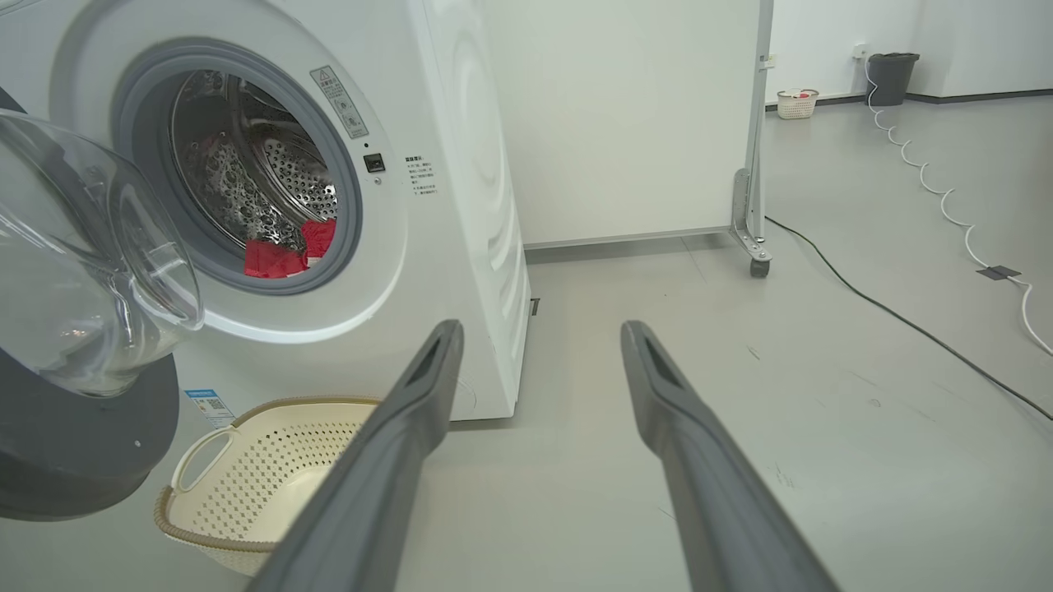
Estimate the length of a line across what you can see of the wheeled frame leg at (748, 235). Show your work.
Physical size ≈ 24.7 cm
Endpoints: (734, 182), (759, 276)
Size in the image = sqrt((759 - 734)^2 + (276 - 182)^2) = 97 px
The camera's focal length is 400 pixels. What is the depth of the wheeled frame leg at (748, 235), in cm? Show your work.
Depth = focal length * physical size / size in the image = 400 * 24.7 / 97 = 101.9 cm
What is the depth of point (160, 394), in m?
0.43
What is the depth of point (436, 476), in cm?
62.7
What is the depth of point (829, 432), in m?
0.58
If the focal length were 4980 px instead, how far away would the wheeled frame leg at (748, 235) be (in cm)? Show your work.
Depth = focal length * physical size / size in the image = 4980 * 24.7 / 97 = 1268.1 cm
